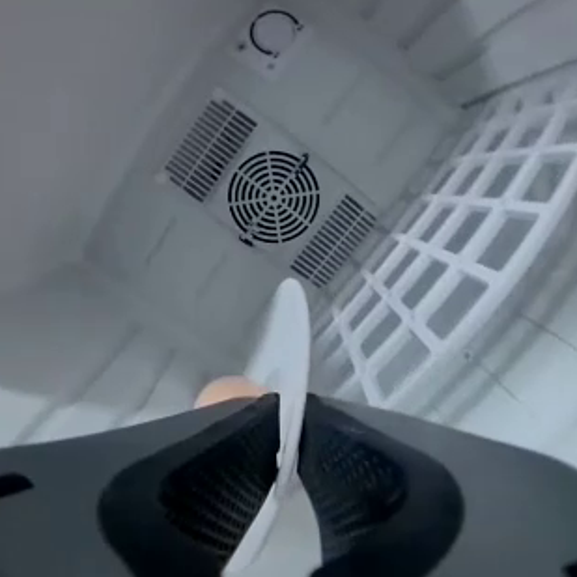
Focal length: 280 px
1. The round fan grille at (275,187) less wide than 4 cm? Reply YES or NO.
NO
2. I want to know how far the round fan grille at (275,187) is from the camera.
24.2 cm
